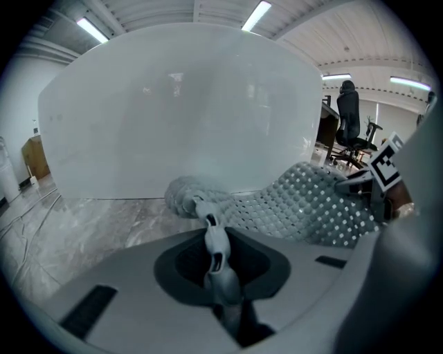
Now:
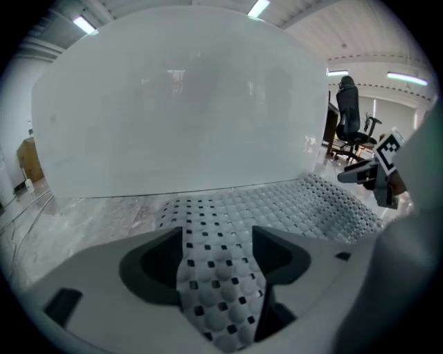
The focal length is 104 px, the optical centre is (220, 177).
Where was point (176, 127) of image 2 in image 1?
[169, 143]
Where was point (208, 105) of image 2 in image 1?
[196, 123]
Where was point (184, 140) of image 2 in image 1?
[176, 154]
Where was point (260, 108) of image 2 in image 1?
[245, 124]
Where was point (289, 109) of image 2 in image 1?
[276, 122]
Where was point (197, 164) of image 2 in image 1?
[188, 174]
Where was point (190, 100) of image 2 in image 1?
[181, 119]
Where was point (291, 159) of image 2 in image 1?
[278, 168]
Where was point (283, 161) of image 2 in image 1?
[270, 170]
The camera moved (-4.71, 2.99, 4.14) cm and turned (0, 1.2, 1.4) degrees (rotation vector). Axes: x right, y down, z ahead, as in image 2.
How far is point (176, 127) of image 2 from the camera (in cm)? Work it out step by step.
In image 1: (169, 143)
Lens distortion: too large to triangulate
Depth by eye ≈ 24.3 cm
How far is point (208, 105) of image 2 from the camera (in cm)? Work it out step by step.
In image 1: (196, 123)
Lens distortion: too large to triangulate
Depth by eye ≈ 23.3 cm
